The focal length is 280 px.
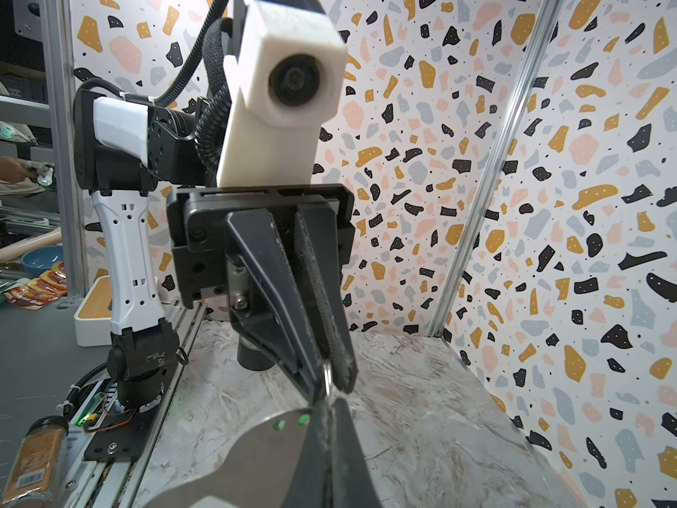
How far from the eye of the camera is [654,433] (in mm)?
465

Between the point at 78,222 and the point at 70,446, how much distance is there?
1.509 ft

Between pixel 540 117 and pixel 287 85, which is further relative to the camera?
pixel 540 117

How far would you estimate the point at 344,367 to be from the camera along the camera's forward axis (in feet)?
0.344

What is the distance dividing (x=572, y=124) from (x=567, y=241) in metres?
0.247

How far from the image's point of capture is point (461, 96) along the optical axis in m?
0.756

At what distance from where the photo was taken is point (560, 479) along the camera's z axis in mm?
566

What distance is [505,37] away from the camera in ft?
2.388

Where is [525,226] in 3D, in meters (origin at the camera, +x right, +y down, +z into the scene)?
(0.464, -0.065, 0.720)

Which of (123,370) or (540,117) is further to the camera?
(540,117)

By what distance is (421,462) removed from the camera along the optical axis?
51.2 centimetres

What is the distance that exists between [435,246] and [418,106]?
1.230 ft

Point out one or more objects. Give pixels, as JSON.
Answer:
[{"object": "keyring", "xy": [328, 377]}]

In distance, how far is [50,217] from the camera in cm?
97.4

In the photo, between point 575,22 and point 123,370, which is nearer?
point 123,370

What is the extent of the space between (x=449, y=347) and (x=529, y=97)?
2.229 feet

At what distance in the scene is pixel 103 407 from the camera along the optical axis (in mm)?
454

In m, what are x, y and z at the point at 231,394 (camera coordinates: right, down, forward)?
(-0.205, 0.250, 0.542)
